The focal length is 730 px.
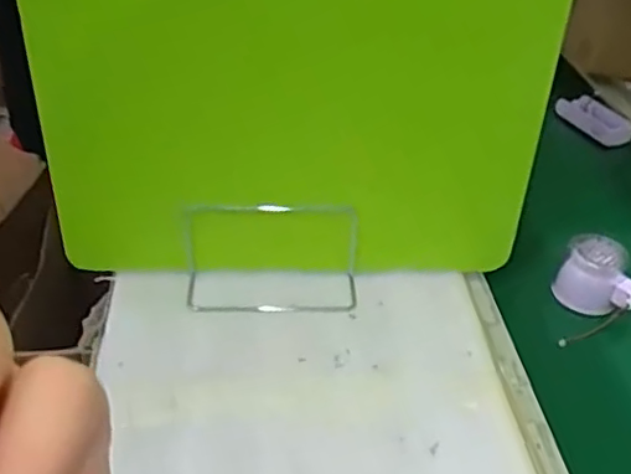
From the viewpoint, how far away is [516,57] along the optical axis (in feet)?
1.989

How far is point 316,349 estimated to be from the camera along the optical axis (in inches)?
23.38

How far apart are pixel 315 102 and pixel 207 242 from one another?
17.0cm

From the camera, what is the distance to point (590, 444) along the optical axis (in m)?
1.019

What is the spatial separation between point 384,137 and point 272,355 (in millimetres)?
216

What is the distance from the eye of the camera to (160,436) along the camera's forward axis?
1.721ft

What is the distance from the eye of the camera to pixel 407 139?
65.4 cm

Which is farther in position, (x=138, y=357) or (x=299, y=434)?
(x=138, y=357)

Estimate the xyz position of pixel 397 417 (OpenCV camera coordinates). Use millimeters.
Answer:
(60, 132, 535)

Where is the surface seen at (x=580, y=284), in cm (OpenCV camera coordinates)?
(24.8, 4.5, 68.6)

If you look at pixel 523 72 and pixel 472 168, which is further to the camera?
pixel 472 168

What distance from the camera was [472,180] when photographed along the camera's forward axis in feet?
2.317

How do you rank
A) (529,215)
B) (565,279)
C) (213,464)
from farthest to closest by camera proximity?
(529,215)
(565,279)
(213,464)

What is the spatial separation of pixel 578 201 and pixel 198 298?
0.599 m

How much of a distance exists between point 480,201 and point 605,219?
33.8 cm

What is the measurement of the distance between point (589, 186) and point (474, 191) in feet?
1.185

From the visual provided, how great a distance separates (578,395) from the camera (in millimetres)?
1012

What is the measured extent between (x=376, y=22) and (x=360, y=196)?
0.757ft

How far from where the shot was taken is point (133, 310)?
24.59 inches

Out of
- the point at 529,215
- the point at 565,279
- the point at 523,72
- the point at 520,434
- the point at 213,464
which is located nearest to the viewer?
the point at 213,464

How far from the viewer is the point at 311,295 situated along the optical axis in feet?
2.135

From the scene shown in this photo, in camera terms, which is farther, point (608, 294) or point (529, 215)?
point (529, 215)

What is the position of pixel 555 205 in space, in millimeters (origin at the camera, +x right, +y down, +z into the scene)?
(335, -44, 1021)
